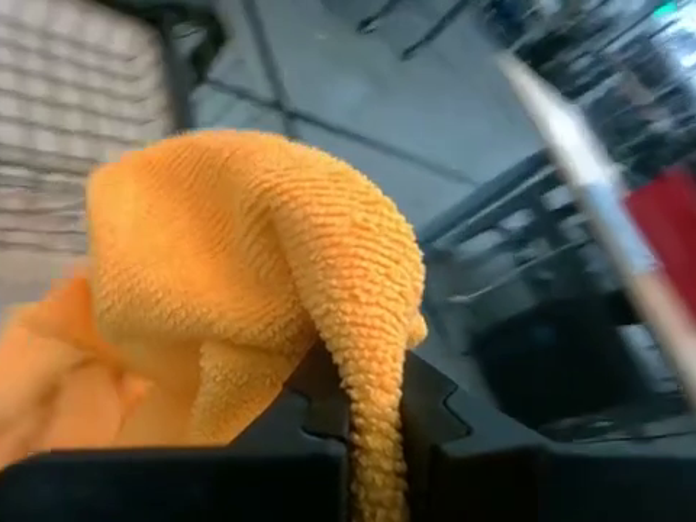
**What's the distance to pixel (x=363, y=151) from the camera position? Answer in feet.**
Approx. 8.7 feet.

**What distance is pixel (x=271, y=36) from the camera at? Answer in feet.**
Approx. 8.4 feet.

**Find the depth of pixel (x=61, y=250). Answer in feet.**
Approx. 1.1 feet.

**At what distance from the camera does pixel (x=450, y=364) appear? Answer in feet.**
Approx. 7.4 feet.

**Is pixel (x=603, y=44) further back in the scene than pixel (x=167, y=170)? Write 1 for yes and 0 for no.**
1

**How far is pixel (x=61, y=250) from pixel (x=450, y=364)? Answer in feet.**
Approx. 6.9 feet.

